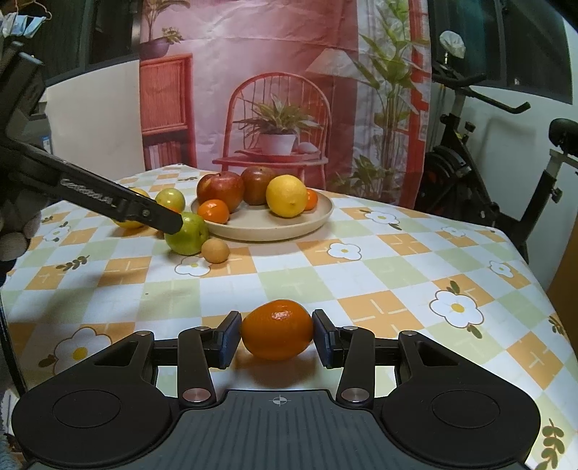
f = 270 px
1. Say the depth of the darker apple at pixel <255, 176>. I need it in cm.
38.4 cm
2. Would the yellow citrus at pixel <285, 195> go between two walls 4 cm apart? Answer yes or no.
no
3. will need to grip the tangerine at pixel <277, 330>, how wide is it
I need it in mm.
37 mm
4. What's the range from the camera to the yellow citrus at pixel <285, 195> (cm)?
33.7 cm
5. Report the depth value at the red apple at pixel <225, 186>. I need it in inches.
13.5 in
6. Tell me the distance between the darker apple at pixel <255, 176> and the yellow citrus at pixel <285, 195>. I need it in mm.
73 mm
